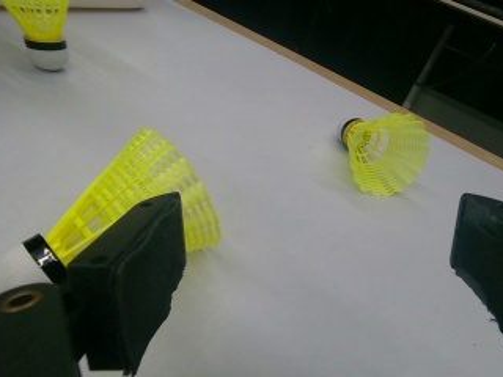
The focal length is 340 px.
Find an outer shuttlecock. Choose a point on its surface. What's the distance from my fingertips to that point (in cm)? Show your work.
Where the fingertips would meet: pixel (315, 208), depth ~ 11.2 cm
Outer shuttlecock: pixel (385, 142), depth ~ 28.4 cm
Ahead = object depth - fingertip depth = 28.4 - 11.2 = 17.2 cm
Right of the fingertips ~ 7.2 cm
Down from the fingertips ~ -4.5 cm
Total distance = sqrt(ahead**2 + right**2 + down**2) = sqrt(17.2**2 + 7.2**2 + (-4.5)**2) = 19.2 cm
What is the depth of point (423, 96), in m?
1.58
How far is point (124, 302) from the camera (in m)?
0.06
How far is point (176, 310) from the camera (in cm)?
14.9
